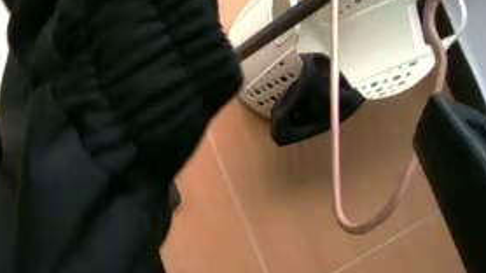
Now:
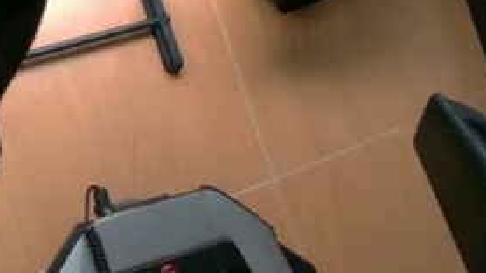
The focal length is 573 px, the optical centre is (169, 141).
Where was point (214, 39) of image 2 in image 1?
[209, 165]
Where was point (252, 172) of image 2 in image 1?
out of view
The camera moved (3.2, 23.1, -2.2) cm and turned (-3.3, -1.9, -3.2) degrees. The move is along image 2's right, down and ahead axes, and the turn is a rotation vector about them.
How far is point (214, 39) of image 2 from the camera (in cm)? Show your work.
In image 1: (209, 165)
Lens distortion: small
Without the rotation = (209, 165) rotated by (3.3, 1.9, 3.2) degrees = (228, 135)
Shift in y = 135 - 39 = 96 px
Pixels from centre = 135 - 141 = -6 px
Depth = (focal length · move down - pixels from centre · move ahead) / shift = (573 · 23.1 - (-6) · (-2.2)) / 96 = (13236.3 - 13.2) / 96 = 13223.1 / 96 = 137.7 cm
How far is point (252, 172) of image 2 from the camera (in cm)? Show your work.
In image 1: out of view, so can't triangulate
Depth by eye ≈ 135.4 cm
